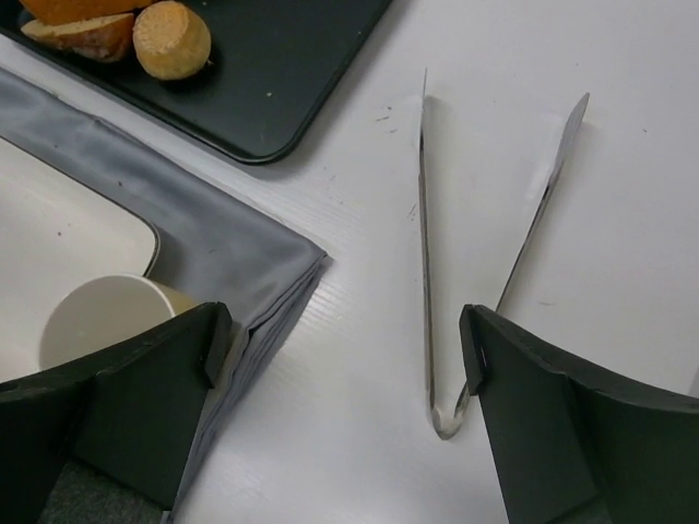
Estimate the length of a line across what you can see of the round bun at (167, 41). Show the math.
Physical size: about 6.2 cm
Edges: (135, 52), (207, 28)
Size in pixels = sqrt((207 - 135)^2 + (52 - 28)^2) = 76 px
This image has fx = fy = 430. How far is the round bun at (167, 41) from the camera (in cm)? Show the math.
Distance from the camera = focal length * physical size / size in pixels = 430 * 6.2 / 76 = 35.1 cm
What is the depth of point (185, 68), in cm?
35.9
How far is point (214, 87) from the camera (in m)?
0.378
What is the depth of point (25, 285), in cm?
33.7
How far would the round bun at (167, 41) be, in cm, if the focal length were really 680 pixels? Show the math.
Distance from the camera = focal length * physical size / size in pixels = 680 * 6.2 / 76 = 55.5 cm
